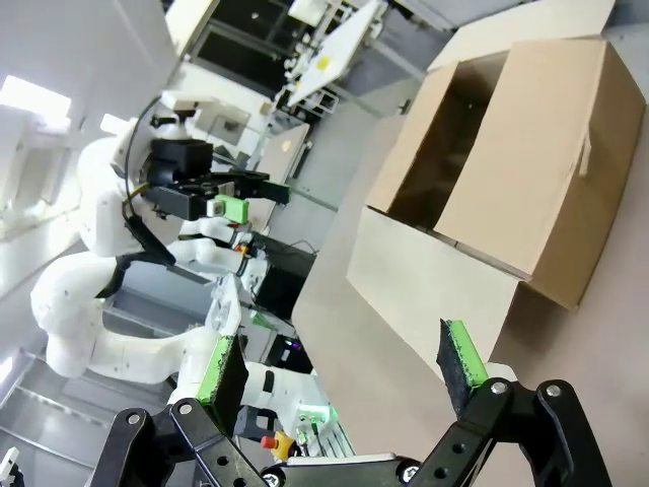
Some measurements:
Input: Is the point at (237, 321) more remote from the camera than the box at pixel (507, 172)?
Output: yes
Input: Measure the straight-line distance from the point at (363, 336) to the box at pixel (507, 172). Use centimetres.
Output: approximately 43 cm
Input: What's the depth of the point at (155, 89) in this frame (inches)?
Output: approximately 157 in
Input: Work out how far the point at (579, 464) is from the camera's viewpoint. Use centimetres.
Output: approximately 6 cm
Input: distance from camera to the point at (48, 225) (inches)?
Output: approximately 98 in
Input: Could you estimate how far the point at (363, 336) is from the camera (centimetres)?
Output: approximately 65 cm
